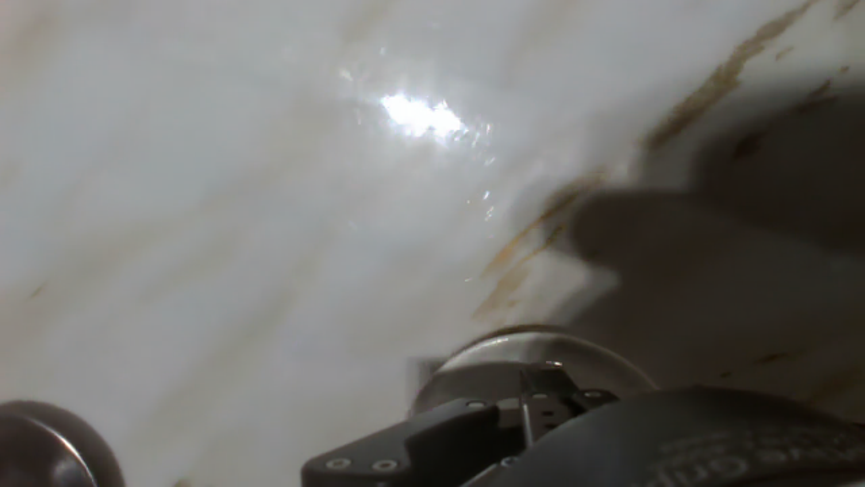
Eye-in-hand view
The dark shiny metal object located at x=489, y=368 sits 21.7 centimeters from the camera.
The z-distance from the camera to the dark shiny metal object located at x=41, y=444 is 23.9 centimeters.
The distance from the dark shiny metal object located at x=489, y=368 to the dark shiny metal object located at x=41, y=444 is 17.9 centimeters.
